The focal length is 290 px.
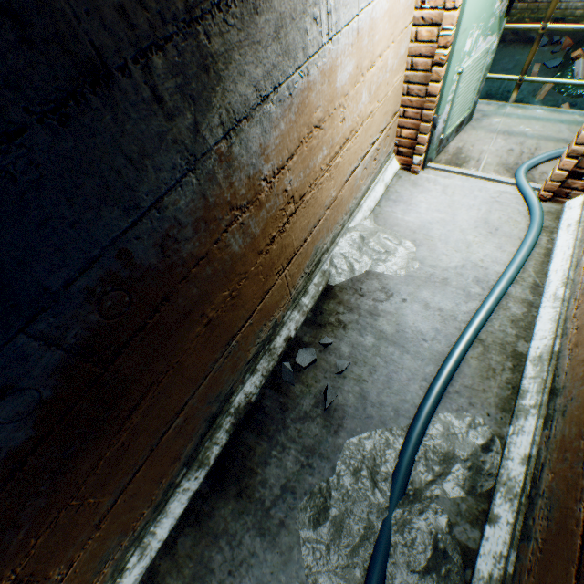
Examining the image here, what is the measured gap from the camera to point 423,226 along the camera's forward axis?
2.76 metres

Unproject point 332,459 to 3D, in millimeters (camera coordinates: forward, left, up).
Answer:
(1883, -262, -1080)

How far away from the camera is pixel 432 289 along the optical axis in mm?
2406

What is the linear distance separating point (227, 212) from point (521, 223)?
270 centimetres

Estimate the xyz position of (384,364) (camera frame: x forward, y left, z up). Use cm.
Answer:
(215, -68, -53)

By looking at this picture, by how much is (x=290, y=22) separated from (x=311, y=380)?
201cm

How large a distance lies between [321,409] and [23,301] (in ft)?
5.81

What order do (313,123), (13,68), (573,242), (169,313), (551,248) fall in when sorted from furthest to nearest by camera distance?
(551,248) → (573,242) → (313,123) → (169,313) → (13,68)

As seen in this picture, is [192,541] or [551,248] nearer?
[192,541]

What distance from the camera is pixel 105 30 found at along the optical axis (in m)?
0.69

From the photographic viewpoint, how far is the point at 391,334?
2.26 m

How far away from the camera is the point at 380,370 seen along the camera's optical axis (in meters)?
2.13

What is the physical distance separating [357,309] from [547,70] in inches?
241

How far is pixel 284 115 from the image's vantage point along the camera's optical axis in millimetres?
1362

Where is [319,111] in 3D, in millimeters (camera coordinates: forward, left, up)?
(1607, -153, 992)

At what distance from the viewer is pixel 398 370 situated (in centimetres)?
211

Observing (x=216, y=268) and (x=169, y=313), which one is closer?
(x=169, y=313)

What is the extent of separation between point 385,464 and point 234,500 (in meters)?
0.97

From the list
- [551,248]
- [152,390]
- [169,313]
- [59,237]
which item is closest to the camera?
[59,237]

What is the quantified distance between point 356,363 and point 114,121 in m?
1.97

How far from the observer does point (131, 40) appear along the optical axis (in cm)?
74

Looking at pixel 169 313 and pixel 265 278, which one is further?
pixel 265 278

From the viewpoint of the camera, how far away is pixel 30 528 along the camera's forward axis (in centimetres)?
104
